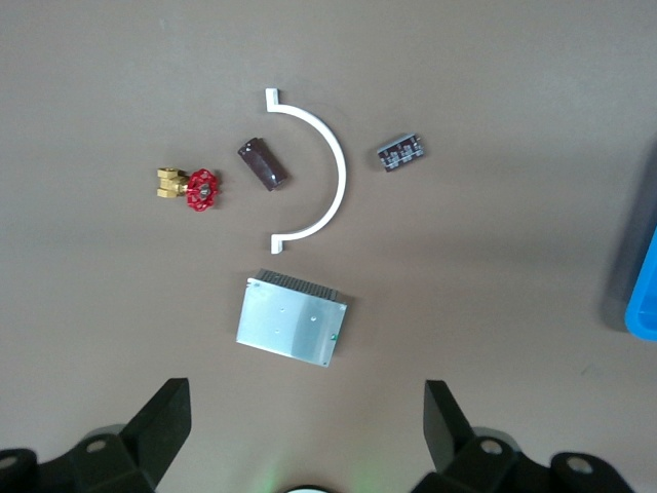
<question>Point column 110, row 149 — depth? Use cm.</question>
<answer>Roughly 50.8 centimetres.</answer>
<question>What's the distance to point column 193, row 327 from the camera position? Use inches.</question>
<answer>Around 22.9 inches.</answer>
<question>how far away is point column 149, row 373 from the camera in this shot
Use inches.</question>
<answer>Somewhere near 24.2 inches.</answer>
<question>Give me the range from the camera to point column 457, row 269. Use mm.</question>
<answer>516 millimetres.</answer>
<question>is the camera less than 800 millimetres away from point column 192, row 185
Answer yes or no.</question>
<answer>Yes.</answer>
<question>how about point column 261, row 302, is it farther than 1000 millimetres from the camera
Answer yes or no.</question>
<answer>No.</answer>
